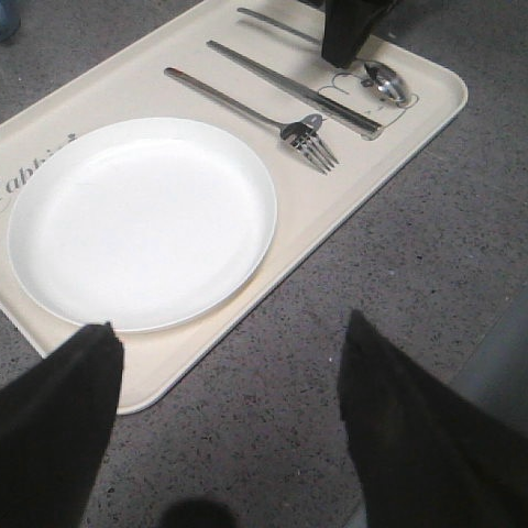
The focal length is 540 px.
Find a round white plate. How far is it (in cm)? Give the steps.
Location: (140, 226)
Endpoints: (13, 268), (271, 182)
Span in pixels = √((271 - 13)² + (268 - 182)²) = 272 px
True span ≈ 18.1 cm
Distance from the camera = focal length × true span / span in pixels = 540 × 18.1 / 272 = 35.9 cm
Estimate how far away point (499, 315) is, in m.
0.330
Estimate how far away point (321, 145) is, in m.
0.416
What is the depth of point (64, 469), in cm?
9.0
